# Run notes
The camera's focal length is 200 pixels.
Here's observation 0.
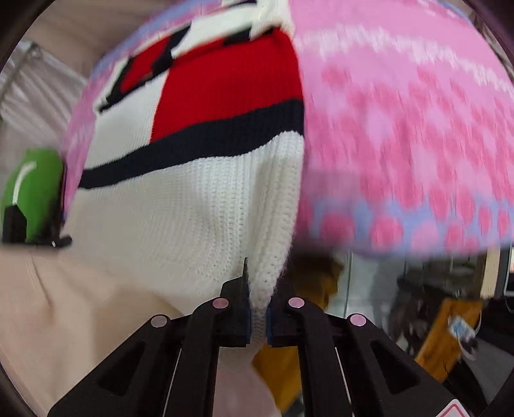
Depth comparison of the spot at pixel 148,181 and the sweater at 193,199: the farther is the spot at pixel 148,181.
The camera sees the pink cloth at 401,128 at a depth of 16.0 centimetres.
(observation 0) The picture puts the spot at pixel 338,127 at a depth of 18.4 centimetres.
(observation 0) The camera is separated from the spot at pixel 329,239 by 17.8 centimetres.
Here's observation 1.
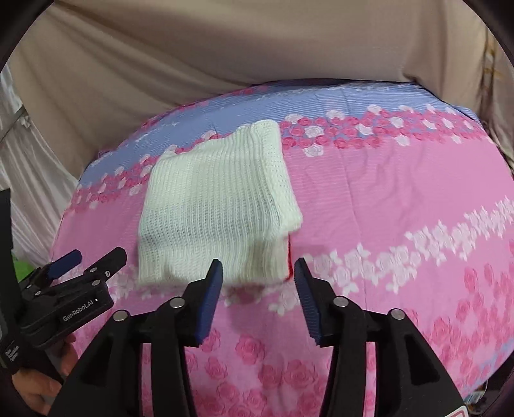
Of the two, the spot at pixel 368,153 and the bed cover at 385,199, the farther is the spot at pixel 368,153.
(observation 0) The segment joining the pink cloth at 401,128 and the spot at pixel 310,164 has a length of 11.9 centimetres.
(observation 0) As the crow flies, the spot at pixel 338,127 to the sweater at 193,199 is 16.5 centimetres.
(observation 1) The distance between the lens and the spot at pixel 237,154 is 25.9 centimetres.
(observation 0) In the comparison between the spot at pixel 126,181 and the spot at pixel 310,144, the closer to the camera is the spot at pixel 310,144.
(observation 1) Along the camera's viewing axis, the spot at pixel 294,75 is 44.4 centimetres out.
